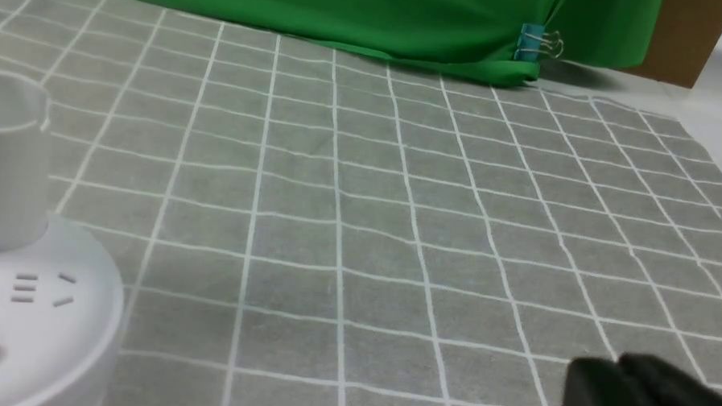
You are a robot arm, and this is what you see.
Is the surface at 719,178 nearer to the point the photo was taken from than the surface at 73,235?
nope
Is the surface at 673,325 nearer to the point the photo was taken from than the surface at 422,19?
yep
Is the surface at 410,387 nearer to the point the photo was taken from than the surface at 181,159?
yep
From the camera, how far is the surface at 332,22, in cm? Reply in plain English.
The distance between the lens and the surface at 332,22 is 63.2 cm.
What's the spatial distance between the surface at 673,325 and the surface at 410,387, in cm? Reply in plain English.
The estimated distance from the surface at 410,387 to the surface at 673,325 is 17.9 cm.
